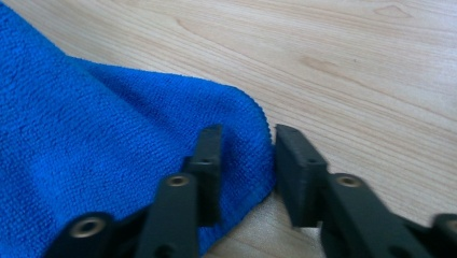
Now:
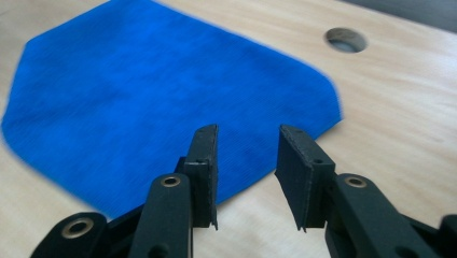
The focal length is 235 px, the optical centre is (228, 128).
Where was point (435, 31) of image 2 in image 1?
out of view
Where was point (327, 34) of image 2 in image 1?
out of view
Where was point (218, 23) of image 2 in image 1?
out of view
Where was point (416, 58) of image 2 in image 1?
out of view
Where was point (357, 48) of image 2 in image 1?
out of view
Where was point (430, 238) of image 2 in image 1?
on the gripper
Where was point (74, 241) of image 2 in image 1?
on the gripper
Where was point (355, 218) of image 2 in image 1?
on the gripper
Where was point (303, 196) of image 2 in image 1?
on the gripper
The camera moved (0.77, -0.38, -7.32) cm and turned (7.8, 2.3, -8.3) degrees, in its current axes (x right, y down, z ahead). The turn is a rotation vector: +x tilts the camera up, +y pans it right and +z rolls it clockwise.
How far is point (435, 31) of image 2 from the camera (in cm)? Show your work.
In image 1: out of view, so can't triangulate
Estimated depth: about 29.2 cm
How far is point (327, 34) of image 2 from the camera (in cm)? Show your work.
In image 1: out of view, so can't triangulate
Estimated depth: about 28.6 cm
